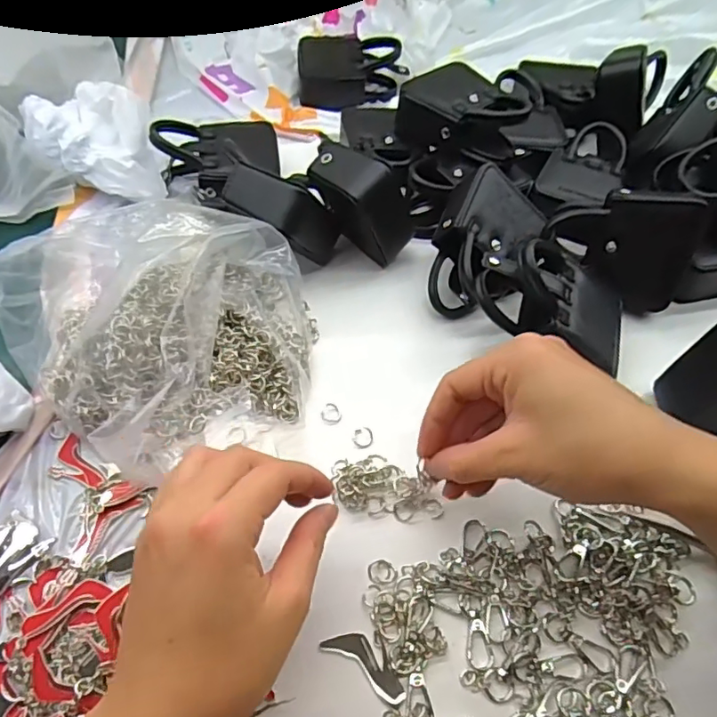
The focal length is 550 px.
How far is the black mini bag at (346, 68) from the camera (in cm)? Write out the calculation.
Opposite edges: (298, 72), (408, 73)
Real size ~ 10.6 cm
Size in the image = sqrt((408 - 298)**2 + (73 - 72)**2) = 110 px
Depth = focal length * real size / size in the image = 550 * 10.6 / 110 = 53.0 cm
